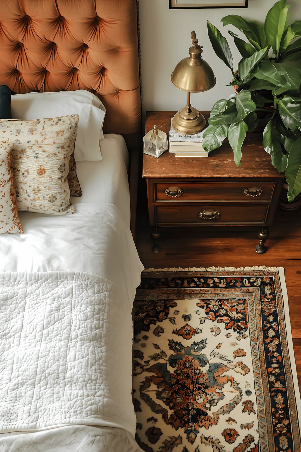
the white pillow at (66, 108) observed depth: 2.2 meters
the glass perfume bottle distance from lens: 2.2 meters
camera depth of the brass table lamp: 2.0 meters
